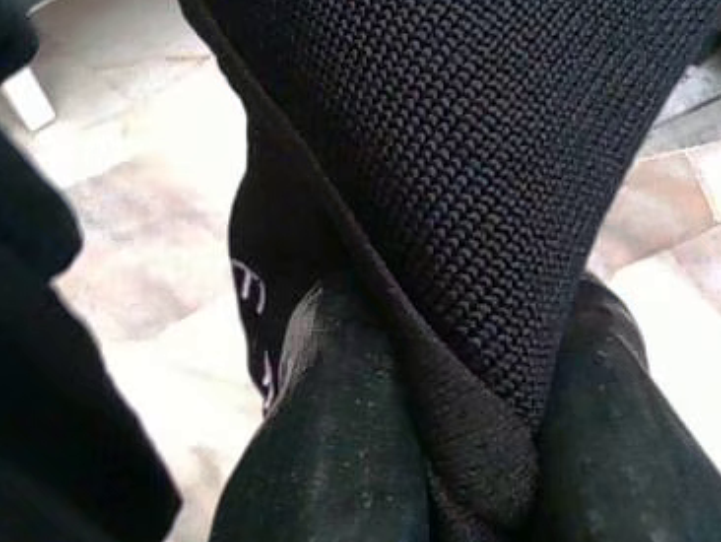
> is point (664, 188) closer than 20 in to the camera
No
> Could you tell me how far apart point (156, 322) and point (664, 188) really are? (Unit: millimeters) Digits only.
583
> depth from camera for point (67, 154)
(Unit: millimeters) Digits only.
949
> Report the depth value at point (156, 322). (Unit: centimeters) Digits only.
83.6
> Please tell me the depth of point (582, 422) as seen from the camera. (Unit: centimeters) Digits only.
6.2
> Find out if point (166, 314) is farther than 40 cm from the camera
Yes
